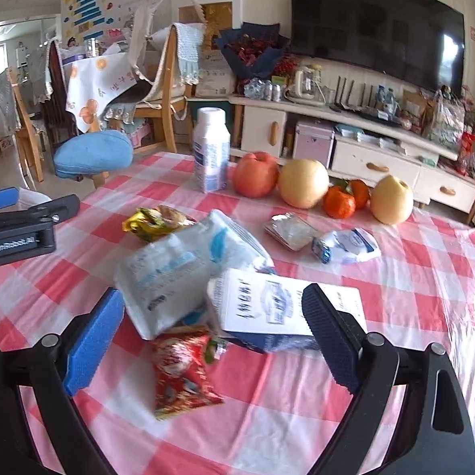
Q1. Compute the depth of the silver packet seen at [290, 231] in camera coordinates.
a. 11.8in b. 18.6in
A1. a

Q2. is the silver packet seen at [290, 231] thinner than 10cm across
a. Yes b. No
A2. a

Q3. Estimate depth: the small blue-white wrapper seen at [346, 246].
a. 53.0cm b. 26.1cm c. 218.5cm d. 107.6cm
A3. b

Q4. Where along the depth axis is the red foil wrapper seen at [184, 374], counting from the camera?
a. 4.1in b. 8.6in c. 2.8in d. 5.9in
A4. d

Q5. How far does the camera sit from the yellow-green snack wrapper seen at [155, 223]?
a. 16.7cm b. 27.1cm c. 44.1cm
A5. b

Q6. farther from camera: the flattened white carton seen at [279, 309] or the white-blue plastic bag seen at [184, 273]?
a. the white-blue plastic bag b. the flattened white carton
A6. a

